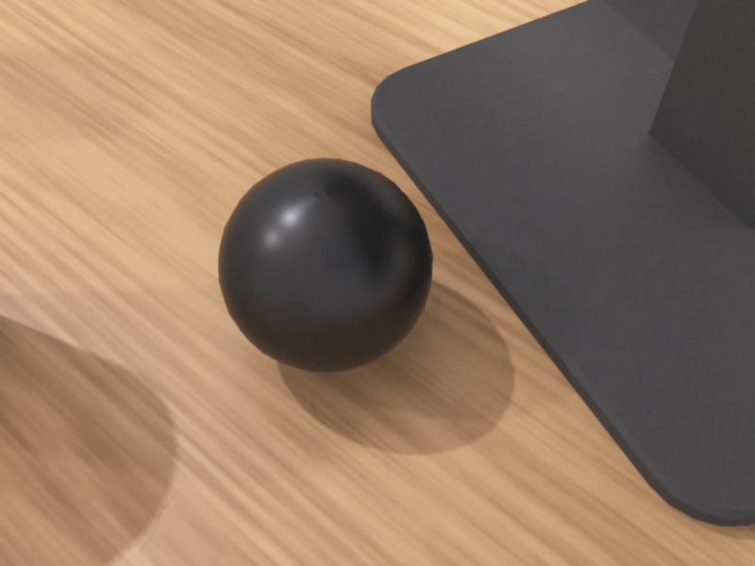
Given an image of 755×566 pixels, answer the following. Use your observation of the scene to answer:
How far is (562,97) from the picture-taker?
33.8cm

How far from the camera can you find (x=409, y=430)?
10.32 inches

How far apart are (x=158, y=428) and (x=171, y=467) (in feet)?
0.047

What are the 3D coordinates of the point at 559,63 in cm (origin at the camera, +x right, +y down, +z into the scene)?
(7.7, -9.3, 35.0)

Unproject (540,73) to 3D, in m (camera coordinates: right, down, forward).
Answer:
(0.068, -0.088, 0.347)

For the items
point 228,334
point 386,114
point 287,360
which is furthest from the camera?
point 386,114

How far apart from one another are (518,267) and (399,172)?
0.069m

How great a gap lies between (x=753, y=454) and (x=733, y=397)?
0.062ft

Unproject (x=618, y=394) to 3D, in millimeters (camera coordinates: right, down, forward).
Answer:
(75, 35, 258)

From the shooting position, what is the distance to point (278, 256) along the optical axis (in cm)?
22.7

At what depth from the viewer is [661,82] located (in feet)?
1.126

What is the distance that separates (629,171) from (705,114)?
0.110 feet

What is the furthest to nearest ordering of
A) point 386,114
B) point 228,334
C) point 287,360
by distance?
point 386,114
point 228,334
point 287,360

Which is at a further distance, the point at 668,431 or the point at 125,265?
the point at 125,265

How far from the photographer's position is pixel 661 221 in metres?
0.300

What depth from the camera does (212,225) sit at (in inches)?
12.24

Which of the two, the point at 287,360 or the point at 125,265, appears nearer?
the point at 287,360

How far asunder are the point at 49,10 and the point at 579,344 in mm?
290

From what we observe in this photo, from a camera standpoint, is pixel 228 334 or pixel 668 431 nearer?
pixel 668 431

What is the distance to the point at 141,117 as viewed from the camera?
345mm

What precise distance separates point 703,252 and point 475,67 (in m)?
0.123

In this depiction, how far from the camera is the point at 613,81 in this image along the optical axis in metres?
0.343

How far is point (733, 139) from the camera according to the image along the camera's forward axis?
0.287 metres
